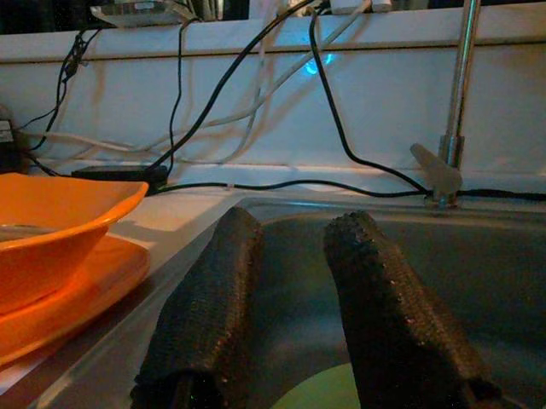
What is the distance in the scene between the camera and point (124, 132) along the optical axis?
0.564m

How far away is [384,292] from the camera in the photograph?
0.223 feet

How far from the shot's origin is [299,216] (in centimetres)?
42.2

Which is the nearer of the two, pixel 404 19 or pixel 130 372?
pixel 130 372

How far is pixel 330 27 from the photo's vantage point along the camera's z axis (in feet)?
1.393

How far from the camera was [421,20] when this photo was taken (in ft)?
1.357

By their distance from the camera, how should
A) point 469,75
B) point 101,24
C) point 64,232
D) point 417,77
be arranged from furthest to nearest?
point 101,24 → point 417,77 → point 469,75 → point 64,232

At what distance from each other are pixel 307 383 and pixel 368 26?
429mm

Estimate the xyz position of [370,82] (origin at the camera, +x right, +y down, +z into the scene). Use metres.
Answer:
(0.134, -0.163, 0.468)

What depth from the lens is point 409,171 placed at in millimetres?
474

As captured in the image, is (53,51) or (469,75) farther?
(53,51)

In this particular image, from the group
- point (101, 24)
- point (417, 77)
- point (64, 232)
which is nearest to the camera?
point (64, 232)

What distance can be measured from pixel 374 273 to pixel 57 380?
160 mm

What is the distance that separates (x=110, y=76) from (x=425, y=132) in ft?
1.607

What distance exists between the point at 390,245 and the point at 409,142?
1.442 feet

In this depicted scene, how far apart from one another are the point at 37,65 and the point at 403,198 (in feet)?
2.053

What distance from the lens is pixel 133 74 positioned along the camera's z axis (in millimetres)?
536

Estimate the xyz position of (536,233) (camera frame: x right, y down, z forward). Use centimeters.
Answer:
(29.1, 3.6, 37.6)

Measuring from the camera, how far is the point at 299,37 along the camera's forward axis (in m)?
0.448

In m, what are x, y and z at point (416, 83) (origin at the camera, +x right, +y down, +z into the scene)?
(0.192, -0.157, 0.455)

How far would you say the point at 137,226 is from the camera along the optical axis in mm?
381

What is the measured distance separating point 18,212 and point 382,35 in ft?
1.453

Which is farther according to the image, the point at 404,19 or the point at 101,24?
the point at 101,24
